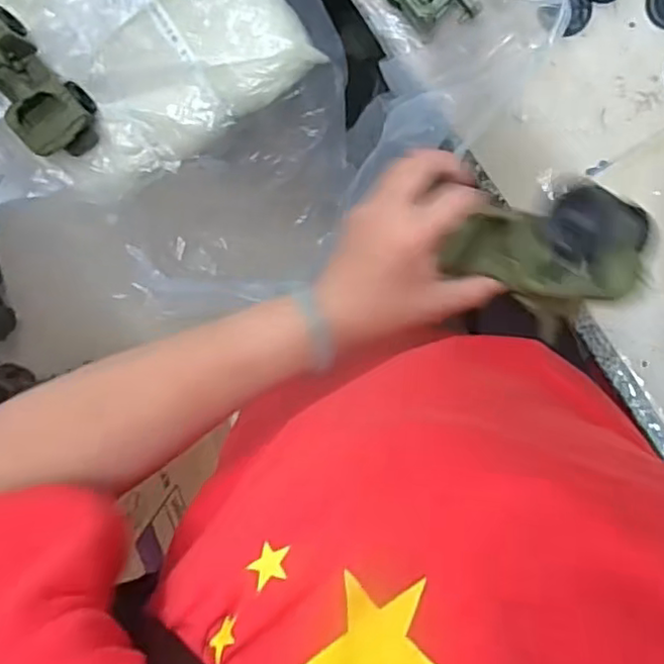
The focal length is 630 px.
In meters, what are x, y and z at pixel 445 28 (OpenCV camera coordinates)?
(0.095, -0.257, 0.489)

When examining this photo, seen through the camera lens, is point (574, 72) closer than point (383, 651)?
No

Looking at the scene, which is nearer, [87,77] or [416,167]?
[416,167]

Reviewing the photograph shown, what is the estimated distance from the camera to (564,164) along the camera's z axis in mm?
523

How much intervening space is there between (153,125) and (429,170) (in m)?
0.509

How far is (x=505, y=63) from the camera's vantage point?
47.3 centimetres

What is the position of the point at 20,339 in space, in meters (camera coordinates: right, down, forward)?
(-0.752, -0.007, 1.705)

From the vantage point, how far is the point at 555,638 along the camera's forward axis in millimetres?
188

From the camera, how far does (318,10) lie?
2.588 ft

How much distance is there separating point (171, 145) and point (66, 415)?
20.87 inches

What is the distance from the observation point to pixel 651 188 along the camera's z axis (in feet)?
1.706

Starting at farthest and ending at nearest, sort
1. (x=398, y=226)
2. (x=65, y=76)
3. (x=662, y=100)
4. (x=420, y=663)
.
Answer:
(x=65, y=76), (x=662, y=100), (x=398, y=226), (x=420, y=663)

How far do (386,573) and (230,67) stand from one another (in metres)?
0.691

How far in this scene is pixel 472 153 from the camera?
0.536m

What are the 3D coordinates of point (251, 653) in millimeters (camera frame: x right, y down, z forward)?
(-21, 91, 211)

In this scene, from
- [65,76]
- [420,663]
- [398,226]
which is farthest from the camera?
[65,76]

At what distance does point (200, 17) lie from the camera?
741mm

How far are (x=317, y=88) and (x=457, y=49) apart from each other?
0.327 m

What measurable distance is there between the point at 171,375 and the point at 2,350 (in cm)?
146.7

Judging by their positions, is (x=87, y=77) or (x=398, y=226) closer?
(x=398, y=226)

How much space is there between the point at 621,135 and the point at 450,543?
43.5cm

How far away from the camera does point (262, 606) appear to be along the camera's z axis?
214 mm

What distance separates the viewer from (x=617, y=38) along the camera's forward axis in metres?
0.481
